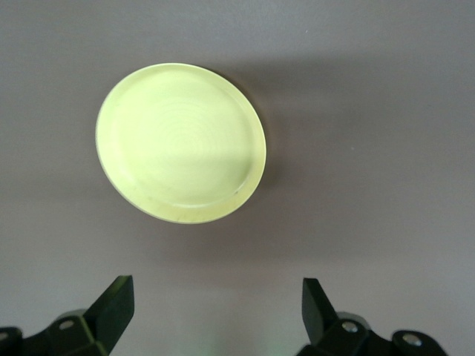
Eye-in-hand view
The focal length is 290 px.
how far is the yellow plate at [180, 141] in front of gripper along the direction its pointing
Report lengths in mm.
171 mm or so.
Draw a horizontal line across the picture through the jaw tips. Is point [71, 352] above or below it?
Point [71, 352] appears below the jaw tips in the picture.
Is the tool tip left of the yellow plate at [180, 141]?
no
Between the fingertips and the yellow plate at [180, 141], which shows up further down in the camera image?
The fingertips are further down in the camera image.
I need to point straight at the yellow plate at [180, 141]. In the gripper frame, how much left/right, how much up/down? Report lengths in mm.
Shift 54 mm to the left and 83 mm up.
